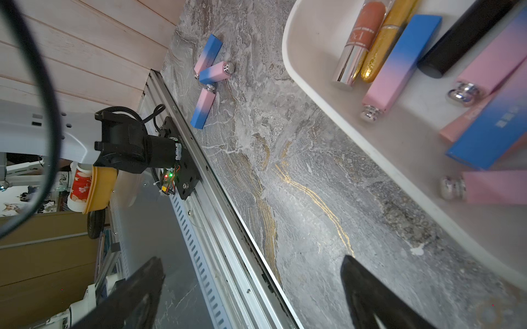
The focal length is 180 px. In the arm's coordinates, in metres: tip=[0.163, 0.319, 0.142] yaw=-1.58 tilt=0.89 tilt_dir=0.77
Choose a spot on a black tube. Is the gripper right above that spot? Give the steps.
Black tube: pixel (434, 65)
Spot straight below the gripper: (336, 227)
Error right in the image ≈ 0.082 m
Error up in the image ≈ 0.126 m
Image right, in the arm's axes = (cos(yaw), sin(yaw)) = (cos(-1.58), sin(-1.58)) = (-0.009, -1.000)
Image up, in the arm's axes = (-sin(yaw), cos(yaw)) = (1.000, -0.009)
Move = error right × image right + error up × image up = 0.082 × (-0.009, -1.000) + 0.126 × (1.000, -0.009) = (0.125, -0.083) m
New position = tip + move = (0.163, 0.319) + (0.125, -0.083) = (0.288, 0.236) m
Distance to move = √(0.125² + (-0.083)²) = 0.150 m
Lined up (within 0.02 m)? 0.150 ≥ 0.02, so no
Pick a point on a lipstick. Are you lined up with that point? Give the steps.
Lipstick: pixel (366, 33)
Spot straight below the gripper: (336, 227)
Error right in the image ≈ 0.040 m
Error up in the image ≈ 0.167 m
Image right, in the arm's axes = (cos(yaw), sin(yaw)) = (cos(-1.58), sin(-1.58)) = (-0.009, -1.000)
Image up, in the arm's axes = (-sin(yaw), cos(yaw)) = (1.000, -0.009)
Move = error right × image right + error up × image up = 0.040 × (-0.009, -1.000) + 0.167 × (1.000, -0.009) = (0.167, -0.042) m
New position = tip + move = (0.163, 0.319) + (0.167, -0.042) = (0.330, 0.277) m
Distance to move = √(0.167² + (-0.042)²) = 0.172 m
Lined up (within 0.02 m)? 0.172 ≥ 0.02, so no
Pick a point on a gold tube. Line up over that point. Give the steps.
Gold tube: pixel (385, 36)
Spot straight below the gripper: (336, 227)
Error right in the image ≈ 0.054 m
Error up in the image ≈ 0.160 m
Image right, in the arm's axes = (cos(yaw), sin(yaw)) = (cos(-1.58), sin(-1.58)) = (-0.009, -1.000)
Image up, in the arm's axes = (-sin(yaw), cos(yaw)) = (1.000, -0.009)
Move = error right × image right + error up × image up = 0.054 × (-0.009, -1.000) + 0.160 × (1.000, -0.009) = (0.160, -0.055) m
New position = tip + move = (0.163, 0.319) + (0.160, -0.055) = (0.323, 0.264) m
Distance to move = √(0.160² + (-0.055)²) = 0.169 m
Already lined up (within 0.02 m)? 0.169 ≥ 0.02, so no
